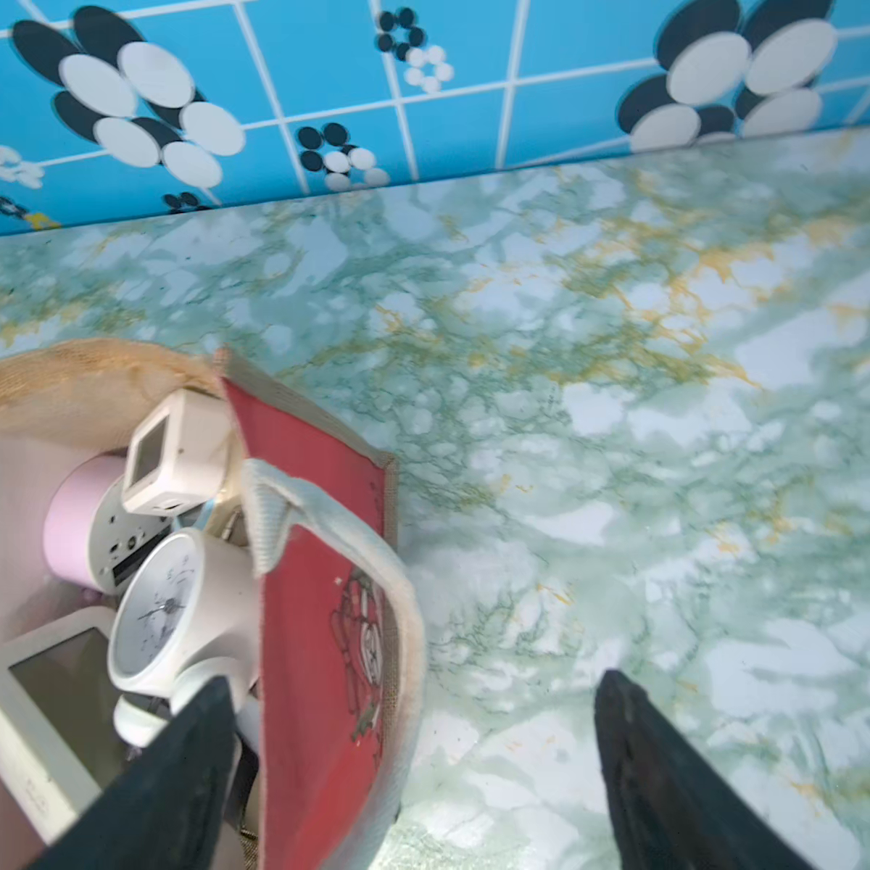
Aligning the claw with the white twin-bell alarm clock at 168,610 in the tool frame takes 4.4 inches to the left and 3.7 inches down.
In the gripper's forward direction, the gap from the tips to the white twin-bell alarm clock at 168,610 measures 4.5 inches.
